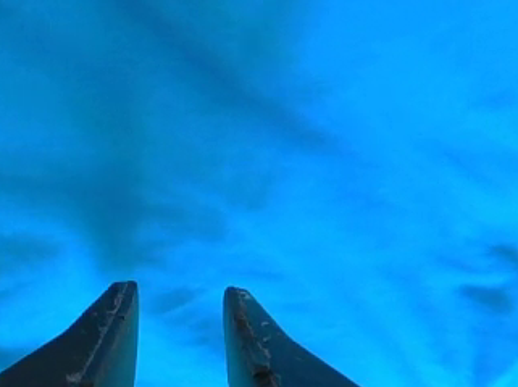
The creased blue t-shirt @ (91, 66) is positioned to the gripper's left.
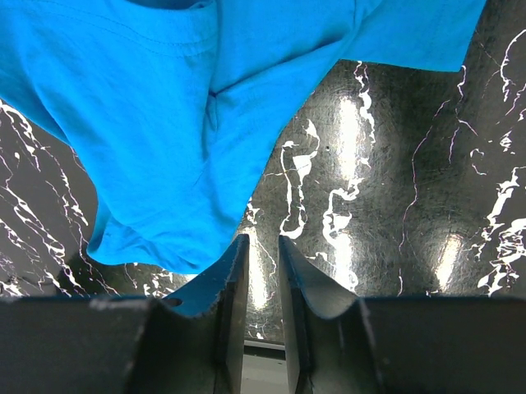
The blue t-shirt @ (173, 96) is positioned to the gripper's left.
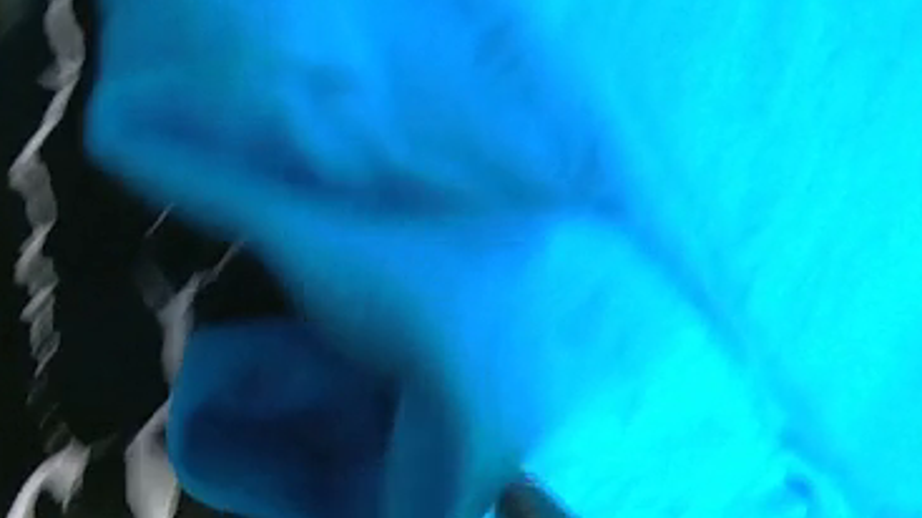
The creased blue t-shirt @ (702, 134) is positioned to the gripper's right.
